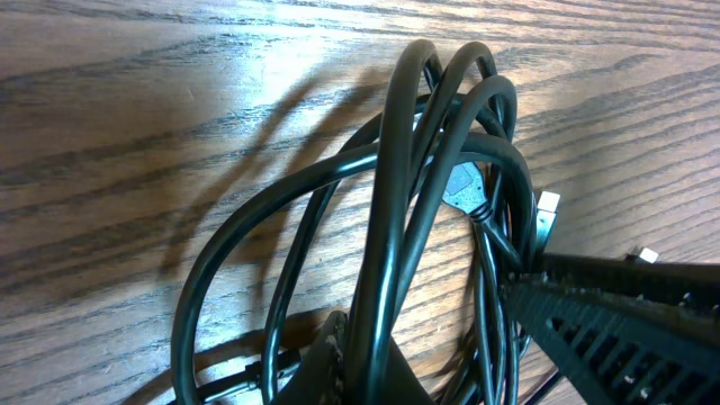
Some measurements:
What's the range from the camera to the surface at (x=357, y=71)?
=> 4.3 in.
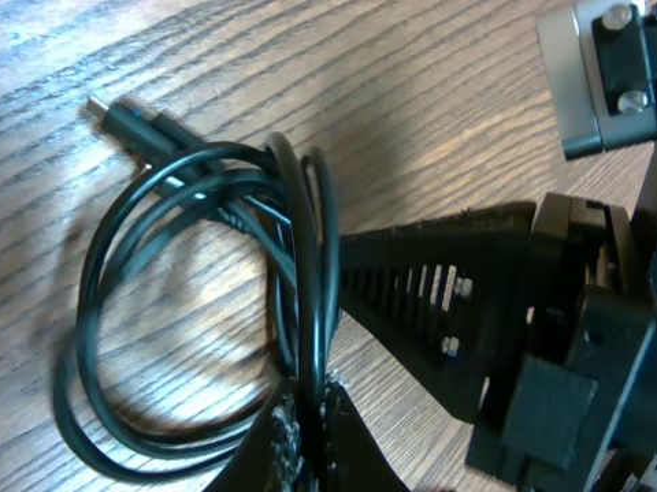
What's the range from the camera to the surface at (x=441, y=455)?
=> 11.0 in.
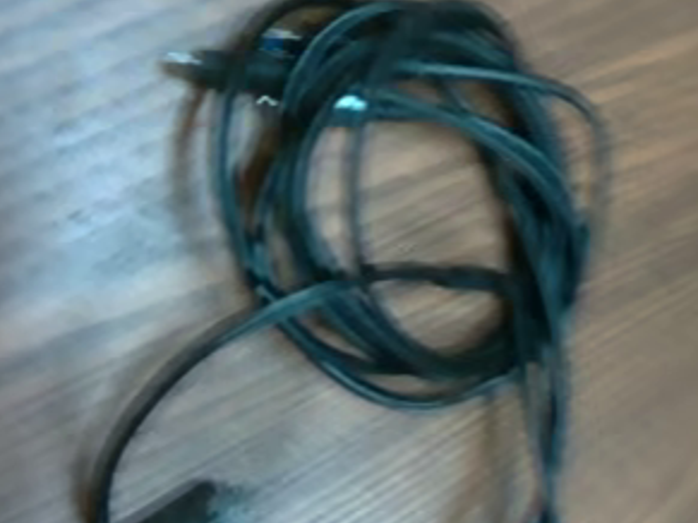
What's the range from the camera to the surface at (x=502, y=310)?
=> 10.1 in.
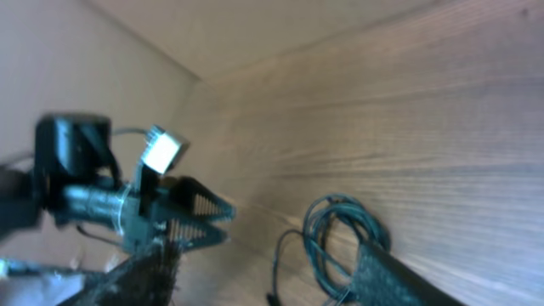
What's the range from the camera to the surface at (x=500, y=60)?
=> 12.8 in.
